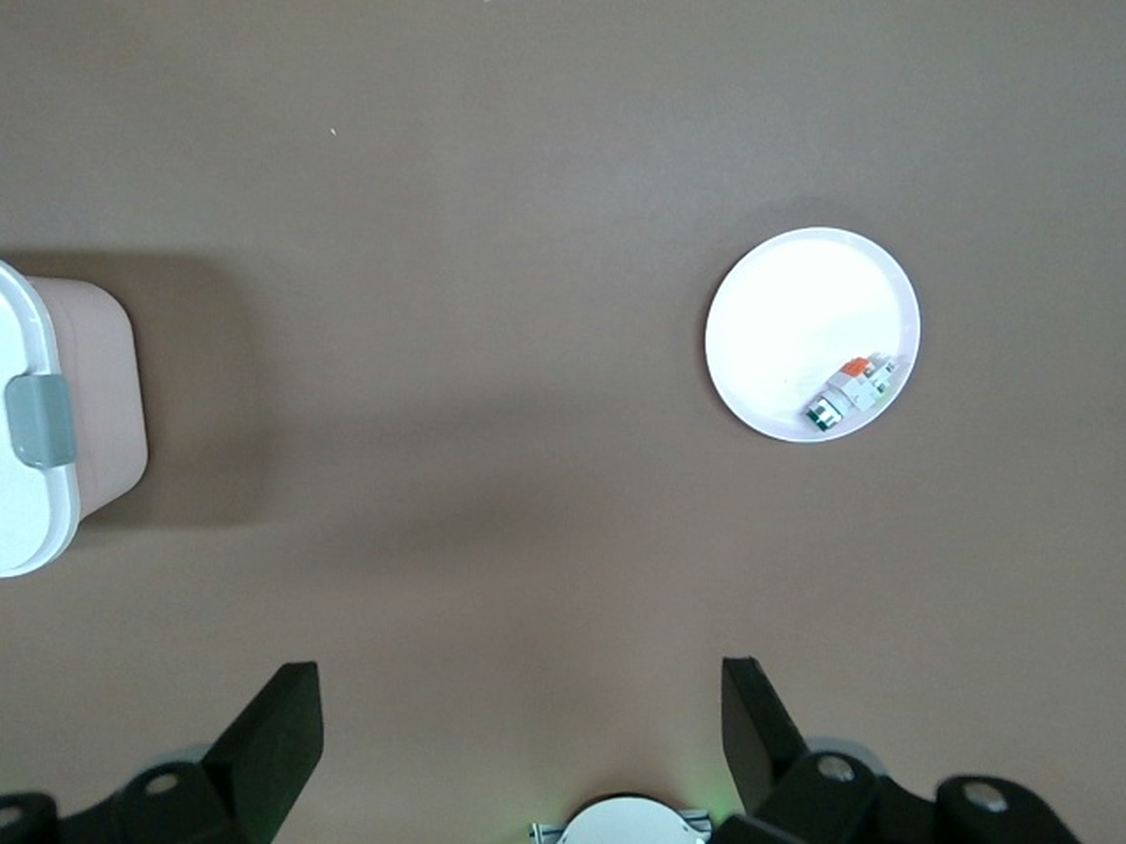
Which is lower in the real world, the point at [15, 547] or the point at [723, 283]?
Of the point at [15, 547] and the point at [723, 283], the point at [723, 283] is lower.

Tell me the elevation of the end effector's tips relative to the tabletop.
The fingertips are 461 mm off the tabletop.

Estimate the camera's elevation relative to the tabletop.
The camera is 609 mm above the tabletop.

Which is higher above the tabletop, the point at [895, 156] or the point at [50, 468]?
The one that's higher is the point at [50, 468].

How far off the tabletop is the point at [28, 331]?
Measured up from the tabletop, the point at [28, 331] is at 157 mm.

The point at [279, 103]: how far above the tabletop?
Relative to the tabletop, the height of the point at [279, 103] is 0 mm.

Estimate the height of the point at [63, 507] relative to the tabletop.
The point at [63, 507] is 155 mm above the tabletop.

